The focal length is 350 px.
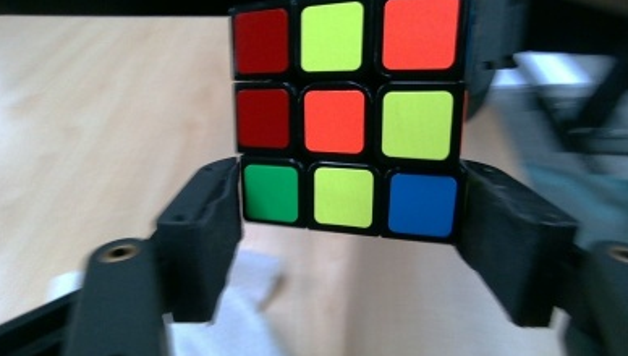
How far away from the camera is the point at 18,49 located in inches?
15.21

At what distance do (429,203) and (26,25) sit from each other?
55.1 cm

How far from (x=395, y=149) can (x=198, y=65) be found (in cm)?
32.3

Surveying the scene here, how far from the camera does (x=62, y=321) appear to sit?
0.203ft

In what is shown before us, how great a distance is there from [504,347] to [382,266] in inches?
2.72

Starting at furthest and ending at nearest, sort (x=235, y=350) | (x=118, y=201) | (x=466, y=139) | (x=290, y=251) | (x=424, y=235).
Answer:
(x=466, y=139) > (x=118, y=201) > (x=290, y=251) > (x=235, y=350) > (x=424, y=235)

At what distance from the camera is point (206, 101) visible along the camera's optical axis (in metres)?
0.31

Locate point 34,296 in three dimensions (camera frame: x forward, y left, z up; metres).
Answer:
(0.192, 0.155, -0.066)

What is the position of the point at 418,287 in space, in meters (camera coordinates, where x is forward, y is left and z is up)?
(0.192, -0.057, -0.060)

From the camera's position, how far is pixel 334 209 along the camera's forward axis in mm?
89

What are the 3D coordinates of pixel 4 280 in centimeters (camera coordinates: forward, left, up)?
(19.9, 17.8, -5.9)

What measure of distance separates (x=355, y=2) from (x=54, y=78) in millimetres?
383

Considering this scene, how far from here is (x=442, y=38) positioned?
7.3 centimetres

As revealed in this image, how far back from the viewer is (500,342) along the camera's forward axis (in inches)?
6.77

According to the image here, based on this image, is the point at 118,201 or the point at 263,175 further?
the point at 118,201

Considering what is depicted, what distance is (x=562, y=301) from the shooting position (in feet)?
0.22

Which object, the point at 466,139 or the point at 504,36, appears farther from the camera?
the point at 466,139

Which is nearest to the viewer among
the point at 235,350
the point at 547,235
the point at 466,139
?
the point at 547,235

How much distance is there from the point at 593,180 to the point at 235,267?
29.7cm

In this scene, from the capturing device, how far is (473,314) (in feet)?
0.59

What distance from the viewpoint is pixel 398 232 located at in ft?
0.29

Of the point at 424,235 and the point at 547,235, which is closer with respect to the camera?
the point at 547,235

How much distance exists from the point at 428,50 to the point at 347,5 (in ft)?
0.07
